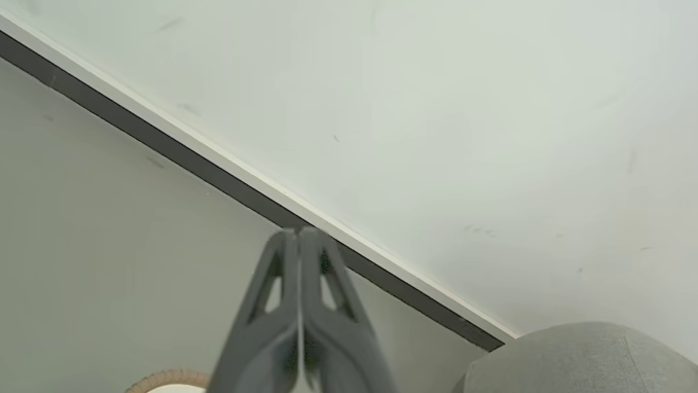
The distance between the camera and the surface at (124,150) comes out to 29.1 inches.
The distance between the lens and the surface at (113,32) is 26.3 inches.
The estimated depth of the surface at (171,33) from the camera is 26.3 inches.
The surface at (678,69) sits 27.0 inches from the camera.
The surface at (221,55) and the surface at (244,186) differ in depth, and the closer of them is the surface at (221,55).
